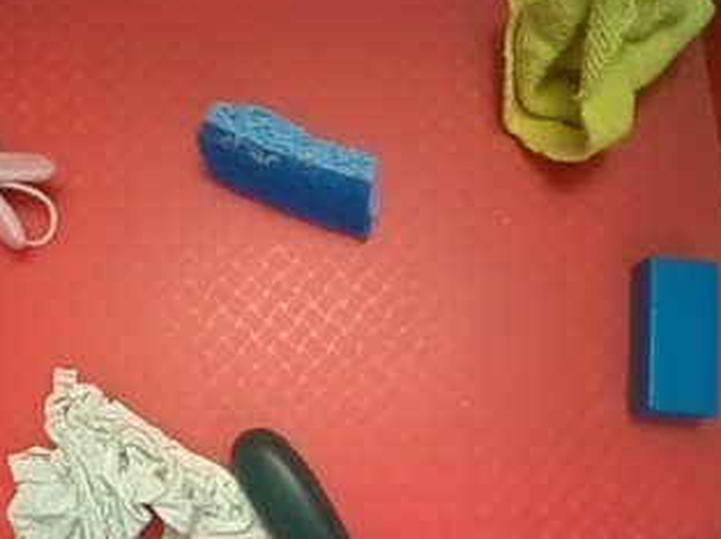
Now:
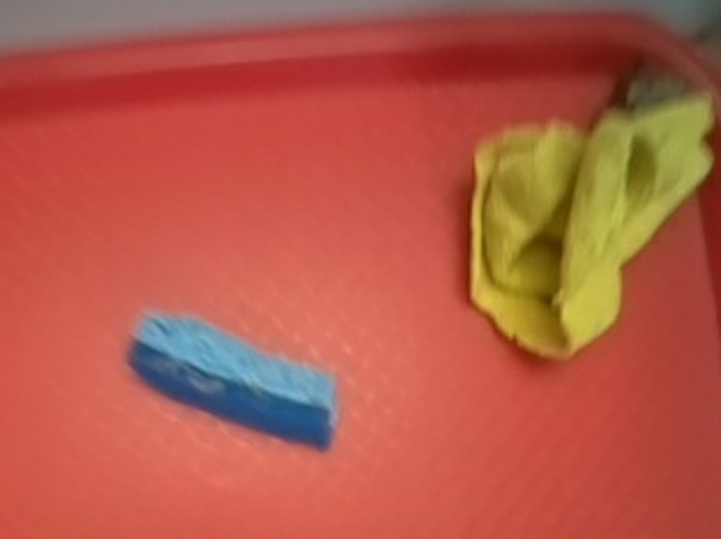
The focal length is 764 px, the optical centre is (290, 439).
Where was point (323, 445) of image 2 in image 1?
[364, 235]
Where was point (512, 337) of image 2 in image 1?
[538, 152]
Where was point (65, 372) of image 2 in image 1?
[143, 163]
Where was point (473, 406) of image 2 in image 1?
[499, 217]
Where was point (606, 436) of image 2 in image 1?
[620, 252]
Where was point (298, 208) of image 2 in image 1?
[353, 43]
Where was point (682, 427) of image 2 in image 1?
[690, 249]
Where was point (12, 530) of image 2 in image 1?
[85, 294]
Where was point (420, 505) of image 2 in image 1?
[448, 299]
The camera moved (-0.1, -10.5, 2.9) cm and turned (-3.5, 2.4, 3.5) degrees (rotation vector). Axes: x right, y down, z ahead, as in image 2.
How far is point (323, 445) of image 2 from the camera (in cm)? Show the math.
Match in image 1: (364, 235)
Lens distortion: small
With the camera's turn undone = (364, 235) rotated by (3.5, -2.4, -3.5) degrees = (319, 182)
Parallax in y = 182 - 445 = -263 px
Pixels from centre = 182 - 439 = -257 px
Depth = (focal length * move down - pixels from centre * move ahead) / parallax = (764 * (-10.5) - (-257) * 2.9) / (-263) = (-8022 - (-745.3)) / (-263) = -7276.7 / (-263) = 27.7 cm
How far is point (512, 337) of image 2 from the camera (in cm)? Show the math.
Match in image 1: (538, 152)
Lens distortion: small
With the camera's turn undone = (538, 152) rotated by (3.5, -2.4, -3.5) degrees = (489, 87)
Parallax in y = 87 - 337 = -250 px
Pixels from centre = 87 - 439 = -352 px
Depth = (focal length * move down - pixels from centre * move ahead) / parallax = (764 * (-10.5) - (-352) * 2.9) / (-250) = (-8022 - (-1020.8)) / (-250) = -7001.2 / (-250) = 28.0 cm
